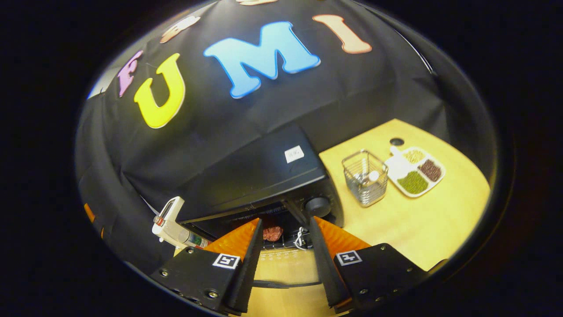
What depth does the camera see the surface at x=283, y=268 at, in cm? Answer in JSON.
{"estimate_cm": 21.3}
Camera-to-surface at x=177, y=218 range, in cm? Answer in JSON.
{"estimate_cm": 22.3}
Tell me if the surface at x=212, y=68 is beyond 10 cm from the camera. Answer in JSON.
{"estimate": true}
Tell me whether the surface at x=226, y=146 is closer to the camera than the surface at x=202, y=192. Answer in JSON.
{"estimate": false}
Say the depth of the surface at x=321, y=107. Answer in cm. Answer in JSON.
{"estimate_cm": 42.6}
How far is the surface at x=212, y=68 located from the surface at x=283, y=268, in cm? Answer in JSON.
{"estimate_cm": 65.5}
